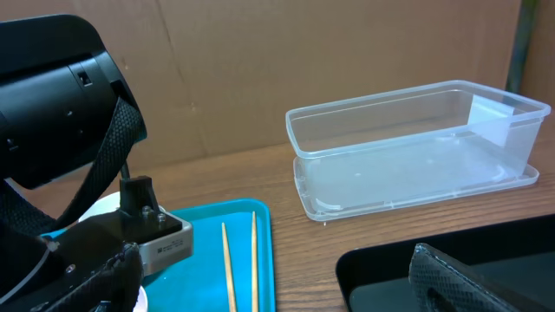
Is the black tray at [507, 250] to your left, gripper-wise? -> No.
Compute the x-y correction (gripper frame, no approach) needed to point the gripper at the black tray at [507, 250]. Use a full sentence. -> To center the black tray at [507, 250] on the tool axis, the gripper moves 0.229m to the right and 0.129m down.
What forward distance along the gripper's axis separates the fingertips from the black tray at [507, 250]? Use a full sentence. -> The axial distance from the jaws to the black tray at [507, 250] is 0.141m.
